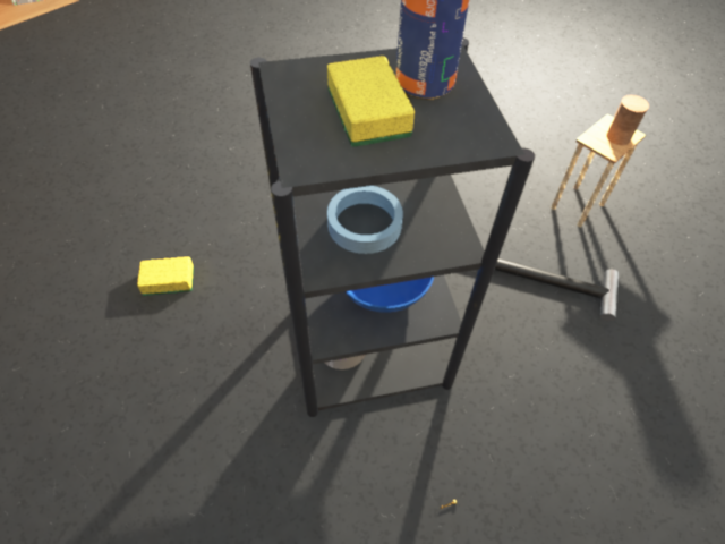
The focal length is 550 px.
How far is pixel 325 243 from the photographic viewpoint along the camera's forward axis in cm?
69.8

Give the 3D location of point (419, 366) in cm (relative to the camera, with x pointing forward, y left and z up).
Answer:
(98.6, -10.3, -16.9)

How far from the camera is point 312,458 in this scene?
35.43 inches

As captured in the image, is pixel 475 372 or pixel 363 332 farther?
pixel 475 372

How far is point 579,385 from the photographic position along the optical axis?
3.229ft

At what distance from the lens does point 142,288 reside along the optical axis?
1.058 metres

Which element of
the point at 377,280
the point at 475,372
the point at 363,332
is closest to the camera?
the point at 377,280

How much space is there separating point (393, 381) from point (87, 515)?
52.1 centimetres

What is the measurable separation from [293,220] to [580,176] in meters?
0.914

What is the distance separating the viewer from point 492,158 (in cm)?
54.0

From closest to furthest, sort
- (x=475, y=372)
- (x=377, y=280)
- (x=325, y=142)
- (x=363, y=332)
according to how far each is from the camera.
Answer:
(x=325, y=142)
(x=377, y=280)
(x=363, y=332)
(x=475, y=372)

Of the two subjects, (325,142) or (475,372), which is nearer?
(325,142)

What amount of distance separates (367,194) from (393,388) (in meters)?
0.388

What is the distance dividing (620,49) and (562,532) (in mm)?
1391

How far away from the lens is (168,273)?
42.09 inches

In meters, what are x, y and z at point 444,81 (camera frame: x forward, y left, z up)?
(0.574, -0.086, 0.200)

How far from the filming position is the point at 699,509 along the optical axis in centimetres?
86.4

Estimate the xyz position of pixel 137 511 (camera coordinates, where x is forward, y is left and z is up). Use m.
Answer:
(0.848, 0.345, -0.367)

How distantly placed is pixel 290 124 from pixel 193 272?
2.069 ft

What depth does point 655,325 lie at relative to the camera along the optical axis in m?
1.061

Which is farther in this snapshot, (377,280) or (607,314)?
(607,314)

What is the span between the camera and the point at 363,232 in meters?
0.709

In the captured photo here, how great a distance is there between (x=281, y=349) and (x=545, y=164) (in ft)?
2.547
